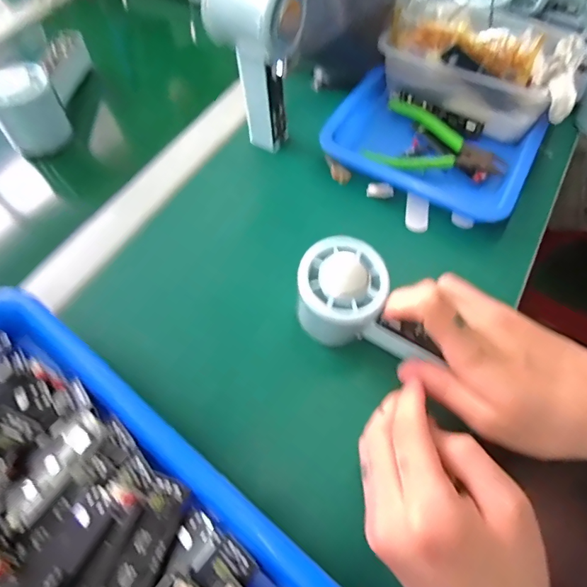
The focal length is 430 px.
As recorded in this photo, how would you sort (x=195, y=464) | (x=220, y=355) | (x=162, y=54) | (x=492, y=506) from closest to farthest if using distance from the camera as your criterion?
(x=492, y=506), (x=195, y=464), (x=220, y=355), (x=162, y=54)

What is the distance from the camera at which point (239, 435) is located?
12.08 inches

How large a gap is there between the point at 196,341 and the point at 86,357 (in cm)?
9.2

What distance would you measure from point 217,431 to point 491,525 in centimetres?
17.8

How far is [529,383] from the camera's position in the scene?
0.756ft

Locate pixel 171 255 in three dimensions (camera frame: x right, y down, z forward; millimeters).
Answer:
(-105, -34, 373)

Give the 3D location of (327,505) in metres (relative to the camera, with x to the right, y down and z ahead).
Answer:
(0.022, 0.131, 0.277)

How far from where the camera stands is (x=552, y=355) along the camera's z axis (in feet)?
0.793

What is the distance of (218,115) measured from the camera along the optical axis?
0.390 metres

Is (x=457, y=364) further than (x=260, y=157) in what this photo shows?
No

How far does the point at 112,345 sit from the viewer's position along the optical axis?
32.2cm

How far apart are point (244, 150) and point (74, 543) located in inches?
12.41

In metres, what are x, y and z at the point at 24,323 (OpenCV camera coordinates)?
(-0.176, 0.019, 0.291)

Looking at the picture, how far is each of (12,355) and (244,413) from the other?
155 mm

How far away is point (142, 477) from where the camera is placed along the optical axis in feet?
0.798

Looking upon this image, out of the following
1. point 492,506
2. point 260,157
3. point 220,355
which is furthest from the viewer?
point 260,157

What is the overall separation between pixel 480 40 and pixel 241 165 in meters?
0.230

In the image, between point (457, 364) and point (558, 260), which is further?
point (558, 260)

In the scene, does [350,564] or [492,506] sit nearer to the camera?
[492,506]

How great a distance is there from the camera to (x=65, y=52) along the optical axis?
0.443m

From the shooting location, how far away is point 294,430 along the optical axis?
0.310 m

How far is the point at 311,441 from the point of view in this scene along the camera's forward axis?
30.5 cm

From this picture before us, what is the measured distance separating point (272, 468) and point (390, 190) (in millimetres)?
239
